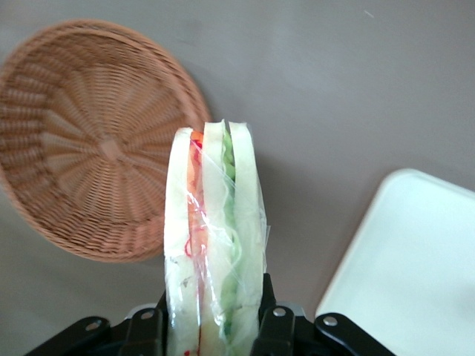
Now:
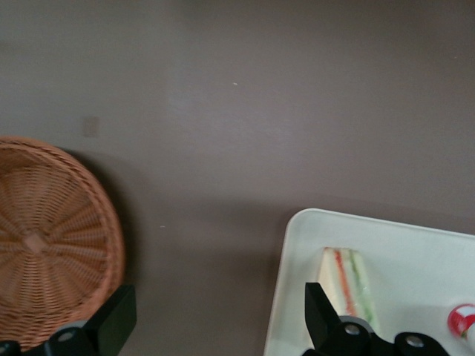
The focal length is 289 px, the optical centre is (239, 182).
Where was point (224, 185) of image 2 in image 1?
[326, 127]
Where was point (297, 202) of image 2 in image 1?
[397, 160]
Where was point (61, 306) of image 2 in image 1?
[128, 218]
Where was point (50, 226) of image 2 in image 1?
[130, 134]
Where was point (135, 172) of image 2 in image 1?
[231, 94]
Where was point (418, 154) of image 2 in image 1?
out of view
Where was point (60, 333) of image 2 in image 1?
on the gripper
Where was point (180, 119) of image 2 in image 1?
[296, 44]
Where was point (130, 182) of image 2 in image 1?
[224, 104]
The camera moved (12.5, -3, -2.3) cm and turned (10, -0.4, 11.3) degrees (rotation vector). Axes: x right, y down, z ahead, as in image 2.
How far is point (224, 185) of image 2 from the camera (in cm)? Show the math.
In image 1: (326, 127)
Lens distortion: small
With the camera's turn undone = (326, 127) rotated by (-10, 0.4, -11.3) degrees = (319, 162)
Disparity in x = 319 − 224 = 95 px
Pixels from centre = 319 − 239 = 80 px
Depth = (focal length × move right − pixels from centre × move ahead) / disparity = (289 × 12.5 − 80 × (-2.3)) / 95 = (3612.5 − (-184)) / 95 = 3796.5 / 95 = 40.0 cm
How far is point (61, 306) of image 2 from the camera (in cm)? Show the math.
In image 1: (128, 218)
Lens distortion: small
With the camera's turn undone = (128, 218) rotated by (-10, 0.4, -11.3) degrees = (140, 293)
Disparity in x = 140 − 61 = 79 px
Pixels from centre = 140 − 239 = -99 px
Depth = (focal length × move right − pixels from centre × move ahead) / disparity = (289 × 12.5 − (-99) × (-2.3)) / 79 = (3612.5 − 227.7) / 79 = 3384.8 / 79 = 42.8 cm
